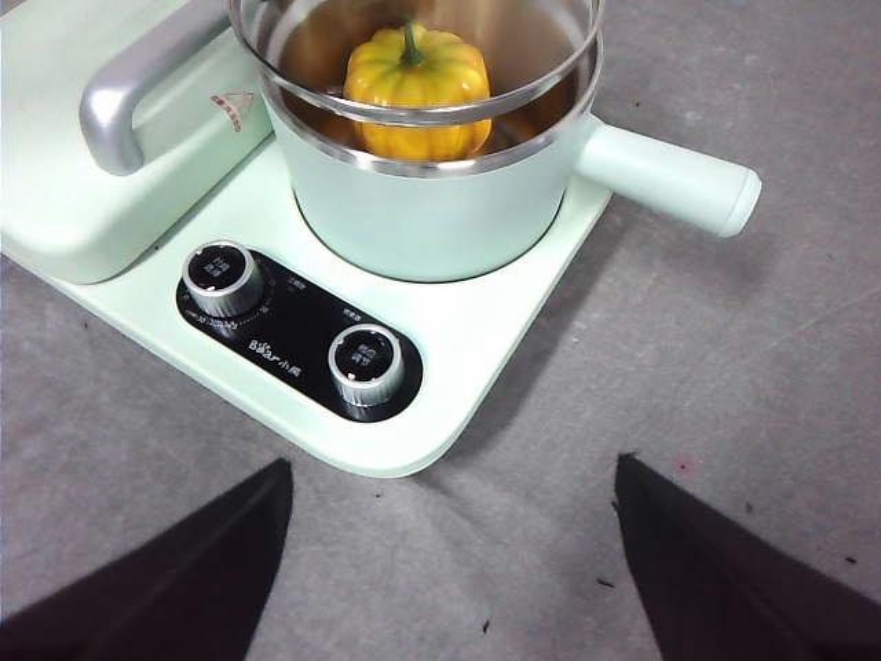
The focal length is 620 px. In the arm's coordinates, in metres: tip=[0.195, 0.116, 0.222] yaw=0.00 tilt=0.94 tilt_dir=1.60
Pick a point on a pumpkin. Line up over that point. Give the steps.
Pumpkin: at (415, 95)
Spot straight below the gripper: (463, 624)
Error right in the picture ~ -0.024 m
Error up in the picture ~ 0.226 m
Picture right, in the arm's axes = (cos(yaw), sin(yaw)) = (cos(0.00), sin(0.00)) = (1.000, 0.000)
Picture up, in the arm's axes = (-sin(yaw), cos(yaw)) = (0.000, 1.000)
Move = error right * picture right + error up * picture up = -0.024 * (1.000, 0.000) + 0.226 * (0.000, 1.000) = (-0.024, 0.226) m
New position = tip + move = (0.195, 0.116) + (-0.024, 0.226) = (0.171, 0.342) m
Distance to move = sqrt((-0.024)**2 + 0.226**2) = 0.227 m
Lined up before the move (within 0.02 m)? 0.227 >= 0.02, so no
